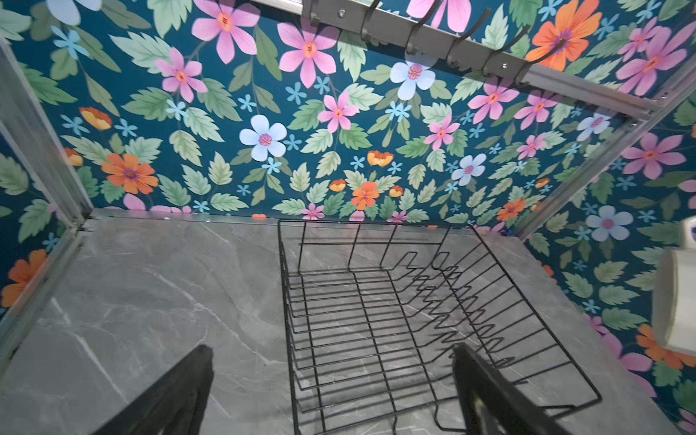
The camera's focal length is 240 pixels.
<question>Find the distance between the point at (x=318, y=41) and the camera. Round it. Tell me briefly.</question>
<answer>From the lens, the point at (x=318, y=41) is about 38cm away.</answer>
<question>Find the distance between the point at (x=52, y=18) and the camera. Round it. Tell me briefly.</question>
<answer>From the lens, the point at (x=52, y=18) is about 31cm away.</answer>
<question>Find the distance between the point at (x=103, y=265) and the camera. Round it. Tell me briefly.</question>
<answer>From the lens, the point at (x=103, y=265) is about 42cm away.</answer>
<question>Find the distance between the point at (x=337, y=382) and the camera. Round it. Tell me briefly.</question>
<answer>From the lens, the point at (x=337, y=382) is about 38cm away.</answer>
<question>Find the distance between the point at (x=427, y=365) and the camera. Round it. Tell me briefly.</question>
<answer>From the lens, the point at (x=427, y=365) is about 44cm away.</answer>
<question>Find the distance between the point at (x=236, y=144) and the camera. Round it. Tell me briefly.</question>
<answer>From the lens, the point at (x=236, y=144) is about 47cm away.</answer>
